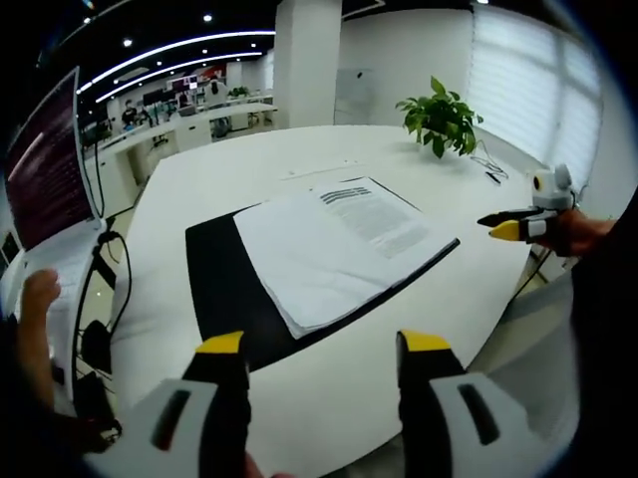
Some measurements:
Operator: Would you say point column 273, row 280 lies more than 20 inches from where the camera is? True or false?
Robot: false
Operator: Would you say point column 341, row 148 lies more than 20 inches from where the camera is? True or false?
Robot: true
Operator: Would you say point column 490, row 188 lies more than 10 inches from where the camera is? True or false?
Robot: true
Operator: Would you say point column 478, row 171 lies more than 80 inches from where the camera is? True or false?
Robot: false
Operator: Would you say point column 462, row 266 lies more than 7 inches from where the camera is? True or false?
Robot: true
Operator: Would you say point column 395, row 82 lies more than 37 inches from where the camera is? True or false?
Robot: true
